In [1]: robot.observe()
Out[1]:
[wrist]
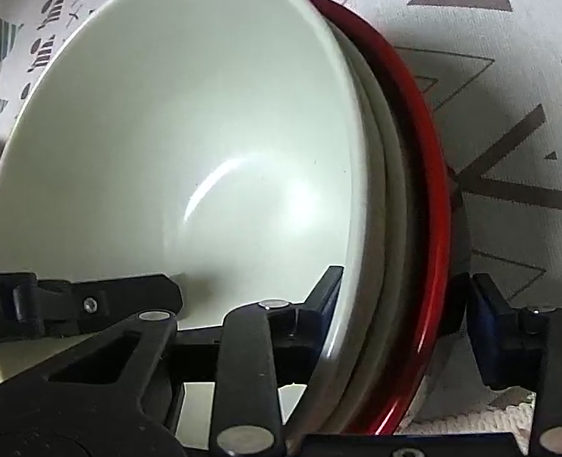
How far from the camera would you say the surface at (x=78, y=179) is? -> Depth: 0.189 meters.
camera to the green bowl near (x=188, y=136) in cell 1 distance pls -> 0.191 meters from the camera.
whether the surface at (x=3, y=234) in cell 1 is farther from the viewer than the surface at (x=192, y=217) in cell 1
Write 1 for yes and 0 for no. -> 0
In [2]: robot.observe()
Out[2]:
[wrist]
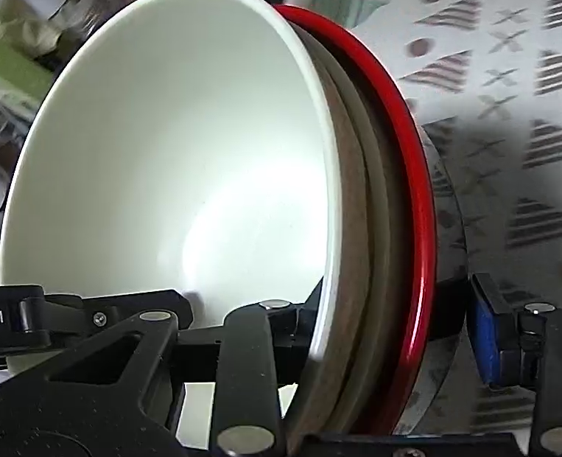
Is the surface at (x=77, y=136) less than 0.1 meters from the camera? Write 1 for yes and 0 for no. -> 0
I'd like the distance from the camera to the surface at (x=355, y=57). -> Approximately 0.126 meters.
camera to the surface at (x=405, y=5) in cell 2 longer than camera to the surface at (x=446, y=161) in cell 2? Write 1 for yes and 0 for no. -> 1
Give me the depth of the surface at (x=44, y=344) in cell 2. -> The surface at (x=44, y=344) in cell 2 sits about 0.161 meters away.
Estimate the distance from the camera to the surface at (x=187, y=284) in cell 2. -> About 0.203 meters.
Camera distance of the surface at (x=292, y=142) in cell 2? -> That's 0.176 meters.
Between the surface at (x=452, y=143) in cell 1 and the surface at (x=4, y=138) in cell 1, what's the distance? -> Best guess: 0.385 meters.
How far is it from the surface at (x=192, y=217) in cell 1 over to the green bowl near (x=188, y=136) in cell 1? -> It comes to 0.031 meters.
